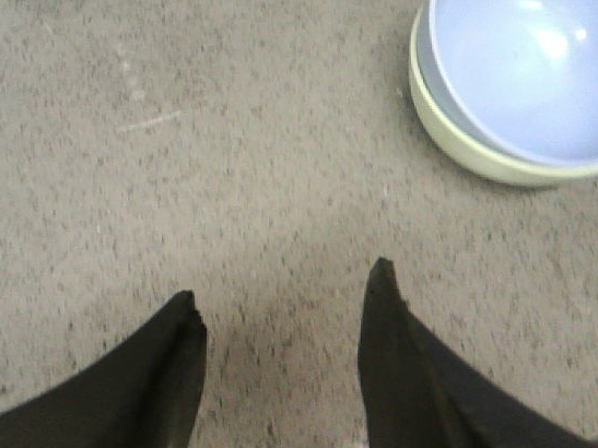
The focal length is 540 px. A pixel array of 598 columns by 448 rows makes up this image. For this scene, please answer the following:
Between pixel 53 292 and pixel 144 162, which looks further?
pixel 144 162

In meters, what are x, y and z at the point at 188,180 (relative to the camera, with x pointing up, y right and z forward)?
(0.024, -0.062, 0.301)

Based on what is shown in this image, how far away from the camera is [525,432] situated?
0.068 m

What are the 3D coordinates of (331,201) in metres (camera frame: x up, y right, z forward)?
(0.013, 0.018, 0.302)

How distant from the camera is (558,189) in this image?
310 millimetres

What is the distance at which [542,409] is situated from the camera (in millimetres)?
268

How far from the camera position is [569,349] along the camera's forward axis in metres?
0.279

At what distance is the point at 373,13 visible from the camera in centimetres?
35.0

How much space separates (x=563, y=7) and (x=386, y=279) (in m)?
0.219

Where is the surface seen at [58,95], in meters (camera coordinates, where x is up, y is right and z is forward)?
(0.075, -0.141, 0.316)

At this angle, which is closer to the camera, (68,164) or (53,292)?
(53,292)

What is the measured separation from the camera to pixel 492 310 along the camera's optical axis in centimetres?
28.4

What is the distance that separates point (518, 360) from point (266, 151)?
174mm

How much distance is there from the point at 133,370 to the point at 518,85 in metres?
0.314

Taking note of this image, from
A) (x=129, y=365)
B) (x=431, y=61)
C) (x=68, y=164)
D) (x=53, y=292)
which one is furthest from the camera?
(x=68, y=164)

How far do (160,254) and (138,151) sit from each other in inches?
2.49

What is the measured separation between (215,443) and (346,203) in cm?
13.9

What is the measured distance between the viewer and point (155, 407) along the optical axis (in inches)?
3.00

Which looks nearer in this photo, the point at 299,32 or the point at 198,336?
the point at 198,336

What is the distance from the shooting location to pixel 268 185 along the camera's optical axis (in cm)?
30.3

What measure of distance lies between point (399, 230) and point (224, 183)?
0.101 metres

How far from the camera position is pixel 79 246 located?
28.5 cm

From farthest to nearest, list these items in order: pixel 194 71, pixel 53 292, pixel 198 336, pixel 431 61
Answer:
pixel 194 71, pixel 53 292, pixel 431 61, pixel 198 336
